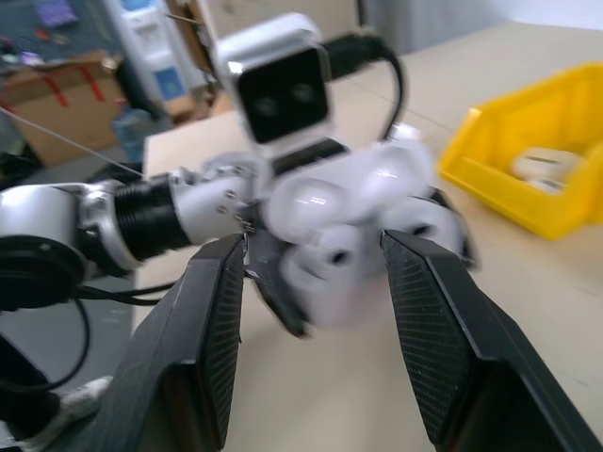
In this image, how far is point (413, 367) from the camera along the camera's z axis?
3.22 inches

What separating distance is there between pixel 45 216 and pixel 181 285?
0.208m

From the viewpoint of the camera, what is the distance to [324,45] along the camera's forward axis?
17.0 centimetres

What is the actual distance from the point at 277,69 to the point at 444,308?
0.418ft

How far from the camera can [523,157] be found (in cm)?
34.6

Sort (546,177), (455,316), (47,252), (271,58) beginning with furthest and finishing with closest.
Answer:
(546,177) → (47,252) → (271,58) → (455,316)

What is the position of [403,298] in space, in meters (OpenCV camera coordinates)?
(0.027, 0.019, 0.094)

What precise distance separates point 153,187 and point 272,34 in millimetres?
141

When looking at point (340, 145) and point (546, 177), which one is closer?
point (340, 145)

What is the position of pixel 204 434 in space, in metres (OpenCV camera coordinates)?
(-0.016, 0.037, 0.065)

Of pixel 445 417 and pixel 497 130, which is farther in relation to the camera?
pixel 497 130

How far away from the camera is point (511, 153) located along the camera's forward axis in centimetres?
35.8

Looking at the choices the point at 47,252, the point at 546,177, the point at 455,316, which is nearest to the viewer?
the point at 455,316

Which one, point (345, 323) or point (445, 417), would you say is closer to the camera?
point (445, 417)

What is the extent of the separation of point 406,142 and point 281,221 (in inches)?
1.86

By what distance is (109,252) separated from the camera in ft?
0.801

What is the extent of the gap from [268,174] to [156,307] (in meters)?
0.137

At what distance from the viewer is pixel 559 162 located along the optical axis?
1.082 feet

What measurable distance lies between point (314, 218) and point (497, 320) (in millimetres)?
61

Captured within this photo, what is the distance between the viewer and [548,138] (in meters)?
0.369

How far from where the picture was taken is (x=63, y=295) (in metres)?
0.238

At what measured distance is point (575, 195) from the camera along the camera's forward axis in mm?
256

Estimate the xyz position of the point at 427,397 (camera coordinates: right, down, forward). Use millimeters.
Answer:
(26, 34, 73)
